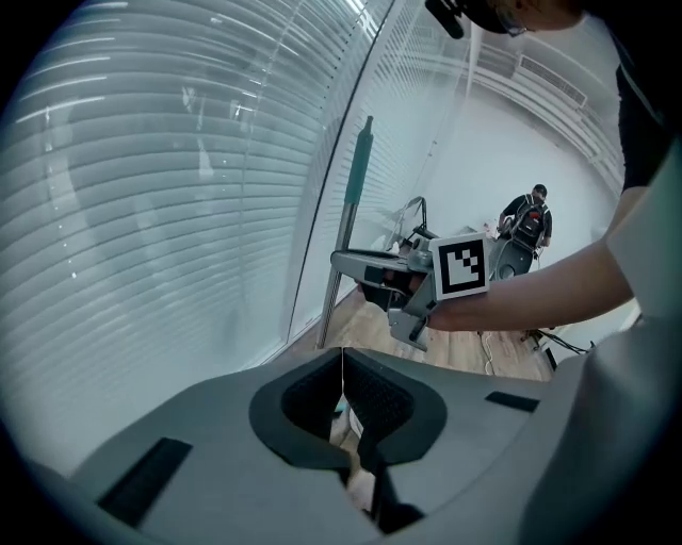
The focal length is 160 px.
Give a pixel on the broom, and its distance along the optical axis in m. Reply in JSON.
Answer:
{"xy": [347, 227], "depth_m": 0.204}

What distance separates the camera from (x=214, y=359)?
12.59 inches

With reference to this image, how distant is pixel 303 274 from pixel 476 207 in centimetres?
234.1

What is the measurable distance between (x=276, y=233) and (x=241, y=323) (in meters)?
0.24

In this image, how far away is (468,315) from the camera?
161 millimetres

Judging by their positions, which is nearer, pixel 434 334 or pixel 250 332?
pixel 250 332

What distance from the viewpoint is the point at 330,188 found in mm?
363

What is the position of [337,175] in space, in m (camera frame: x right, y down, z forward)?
(-0.009, -0.229, 0.348)

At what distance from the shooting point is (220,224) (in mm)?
200

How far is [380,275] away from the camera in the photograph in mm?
188

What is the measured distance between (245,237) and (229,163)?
0.410ft

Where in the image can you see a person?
(531, 215)

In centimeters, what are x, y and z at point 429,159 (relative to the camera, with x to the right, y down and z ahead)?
(69.8, -88.5, 102.0)

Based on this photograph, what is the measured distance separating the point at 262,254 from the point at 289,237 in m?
0.07

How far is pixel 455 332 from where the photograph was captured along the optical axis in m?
1.06

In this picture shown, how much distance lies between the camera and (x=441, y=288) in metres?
0.15

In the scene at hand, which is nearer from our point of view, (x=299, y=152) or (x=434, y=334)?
(x=299, y=152)

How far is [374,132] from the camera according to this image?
0.36 m

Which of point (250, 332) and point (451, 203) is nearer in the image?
point (250, 332)
